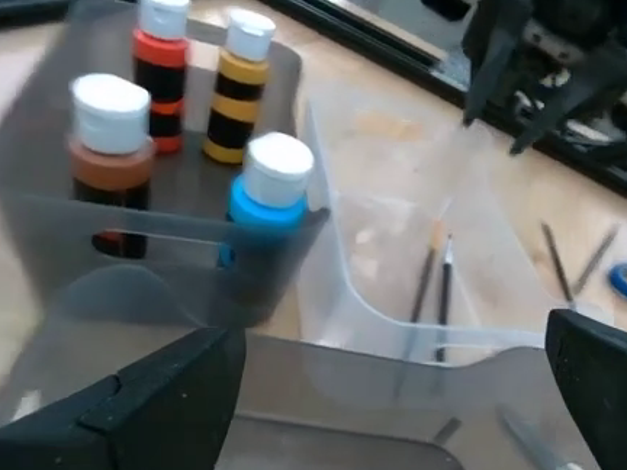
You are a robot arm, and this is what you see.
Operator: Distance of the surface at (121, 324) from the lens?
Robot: Maybe 24.1 cm.
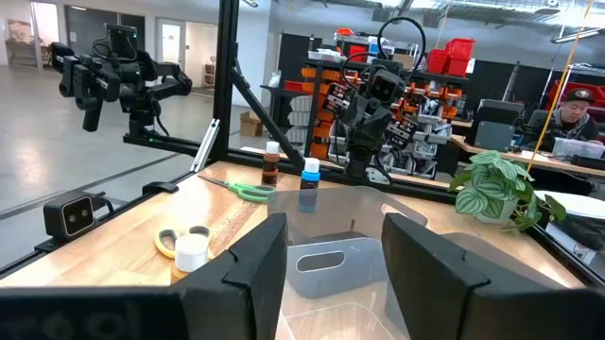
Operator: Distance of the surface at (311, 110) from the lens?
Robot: Maybe 283.4 cm.
